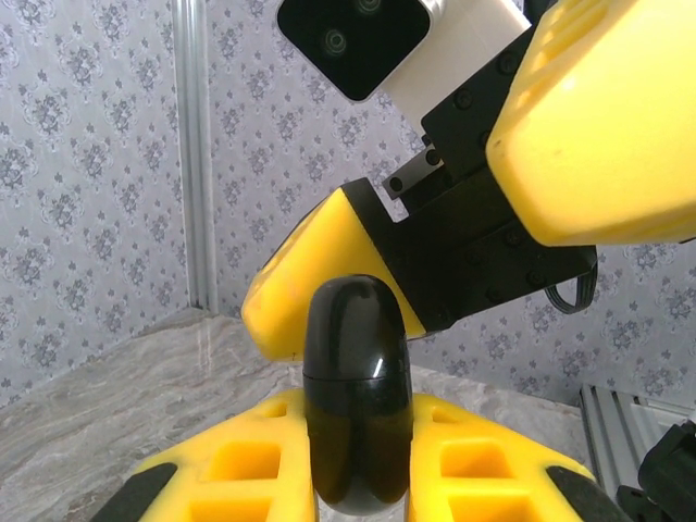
- Can you tell if pixel <175, 212> is more than 55 centimetres away from the camera?
= Yep
- Please tell me the depth of pixel <365, 493> as seen from the camera. Report lengths in cm. Digits only.
= 6.7
- What's the distance to pixel <233, 437> from the camera position, in cm? Digits only.
= 6.5
